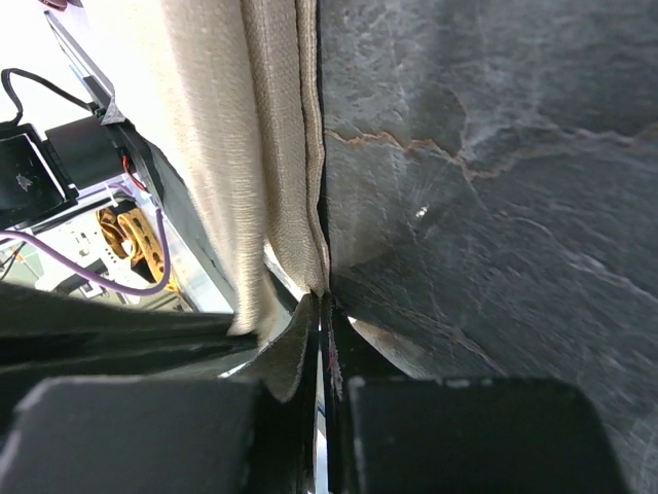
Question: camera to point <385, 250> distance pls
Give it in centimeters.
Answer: 10.4 cm

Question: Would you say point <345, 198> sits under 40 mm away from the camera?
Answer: no

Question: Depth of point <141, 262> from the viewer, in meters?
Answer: 0.841 m

